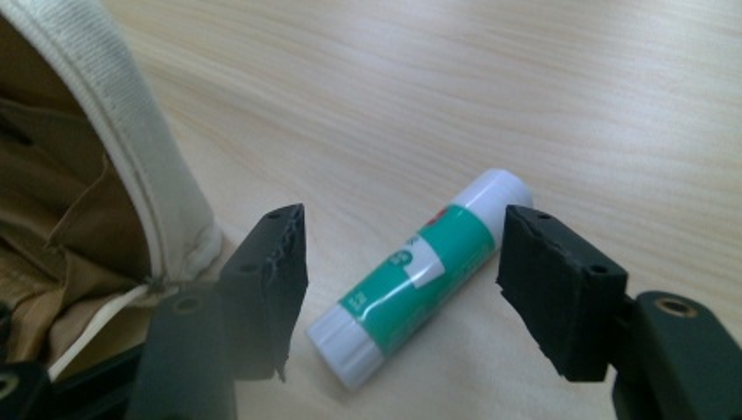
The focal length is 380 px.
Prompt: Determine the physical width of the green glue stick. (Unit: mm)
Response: 23mm

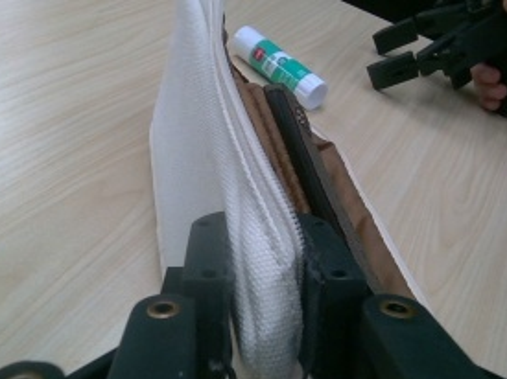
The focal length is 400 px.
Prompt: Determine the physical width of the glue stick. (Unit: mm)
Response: 23mm

